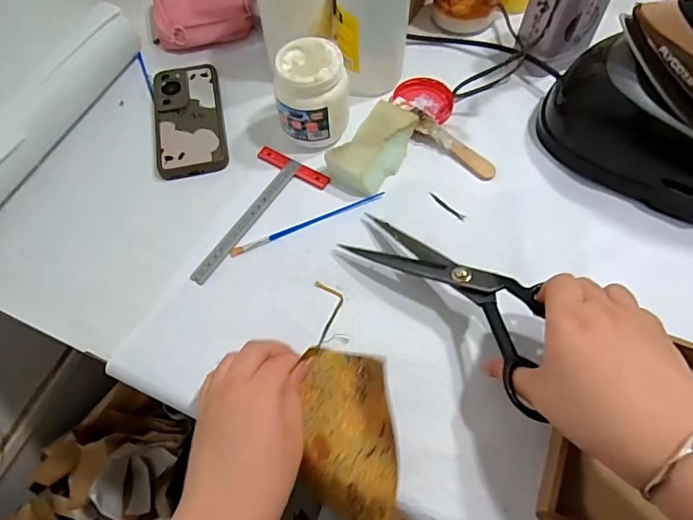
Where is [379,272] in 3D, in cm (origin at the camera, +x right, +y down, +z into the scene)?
(3.0, 1.2, 45.6)

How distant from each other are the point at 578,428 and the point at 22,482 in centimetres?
83.8

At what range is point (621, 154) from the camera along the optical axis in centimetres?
49.7

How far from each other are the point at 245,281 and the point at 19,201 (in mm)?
272

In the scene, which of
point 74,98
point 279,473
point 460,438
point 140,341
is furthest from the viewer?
point 74,98

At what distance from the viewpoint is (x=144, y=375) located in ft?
1.370

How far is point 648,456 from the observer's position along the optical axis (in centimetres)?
26.3

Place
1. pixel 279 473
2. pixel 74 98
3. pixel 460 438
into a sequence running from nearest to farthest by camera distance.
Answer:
pixel 279 473 < pixel 460 438 < pixel 74 98

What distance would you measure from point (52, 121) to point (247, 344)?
0.364 meters

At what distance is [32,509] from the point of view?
70.5 centimetres

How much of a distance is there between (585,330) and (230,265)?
312 millimetres

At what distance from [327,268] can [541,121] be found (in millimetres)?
287

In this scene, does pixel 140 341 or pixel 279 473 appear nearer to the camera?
pixel 279 473

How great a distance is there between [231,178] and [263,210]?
0.060 metres

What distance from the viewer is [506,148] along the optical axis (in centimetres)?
52.4

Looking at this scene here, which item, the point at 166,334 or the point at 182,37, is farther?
the point at 182,37

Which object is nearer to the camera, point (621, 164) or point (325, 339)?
point (325, 339)

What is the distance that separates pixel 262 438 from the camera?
32.6 centimetres

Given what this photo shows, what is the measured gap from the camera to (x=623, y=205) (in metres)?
0.492

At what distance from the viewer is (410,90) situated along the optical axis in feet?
1.866

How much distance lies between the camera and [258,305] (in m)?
0.453

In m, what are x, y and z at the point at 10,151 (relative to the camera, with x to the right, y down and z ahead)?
(-0.349, -0.112, 0.483)

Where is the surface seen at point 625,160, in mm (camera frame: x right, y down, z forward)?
(282, -100, 496)
